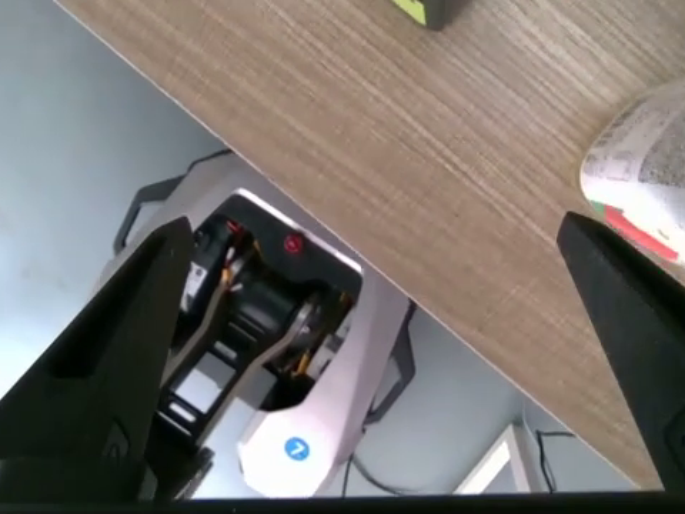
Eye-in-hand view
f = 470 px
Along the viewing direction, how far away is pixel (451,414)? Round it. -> Pixel (451,414) has a depth from the camera of 1.05m.
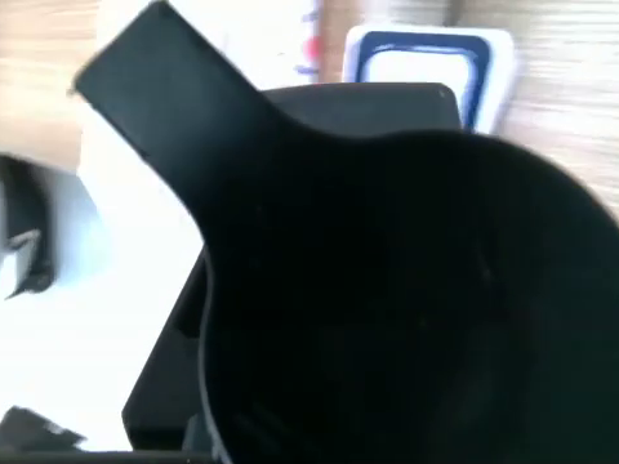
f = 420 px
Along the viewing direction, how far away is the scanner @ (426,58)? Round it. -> The scanner @ (426,58) has a depth from the camera of 0.26m.
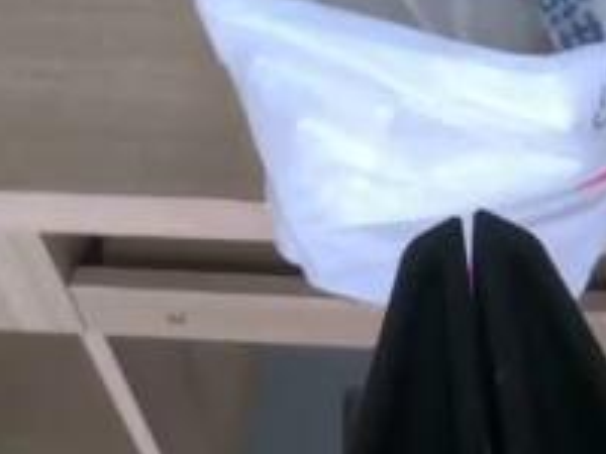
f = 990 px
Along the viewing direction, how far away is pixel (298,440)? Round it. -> Pixel (298,440) has a depth from the camera of 1.18m.
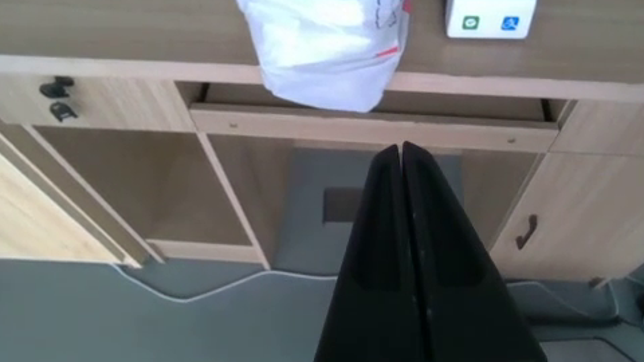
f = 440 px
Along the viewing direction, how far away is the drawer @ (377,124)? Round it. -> The drawer @ (377,124) has a depth from the camera of 0.60m.
